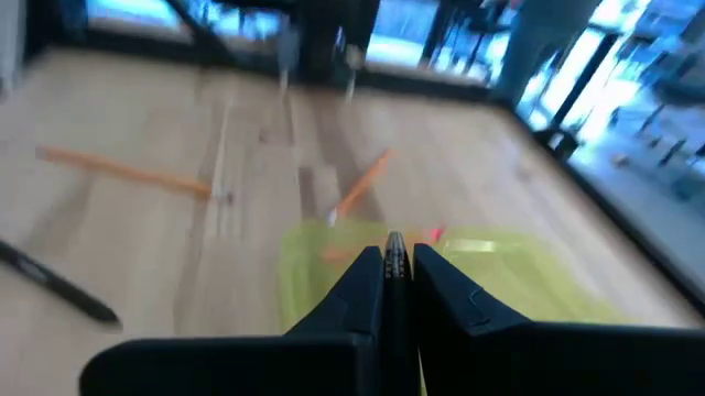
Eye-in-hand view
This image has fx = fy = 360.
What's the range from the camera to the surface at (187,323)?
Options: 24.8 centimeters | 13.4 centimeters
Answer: 24.8 centimeters
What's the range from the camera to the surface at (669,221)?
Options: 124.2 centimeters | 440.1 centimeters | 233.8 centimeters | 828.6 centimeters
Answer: 233.8 centimeters
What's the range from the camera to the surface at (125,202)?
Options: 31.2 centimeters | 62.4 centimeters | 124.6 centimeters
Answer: 31.2 centimeters
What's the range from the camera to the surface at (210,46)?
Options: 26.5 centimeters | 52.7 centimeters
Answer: 52.7 centimeters
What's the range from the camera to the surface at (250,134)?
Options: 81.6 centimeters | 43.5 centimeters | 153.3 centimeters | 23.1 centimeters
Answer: 43.5 centimeters
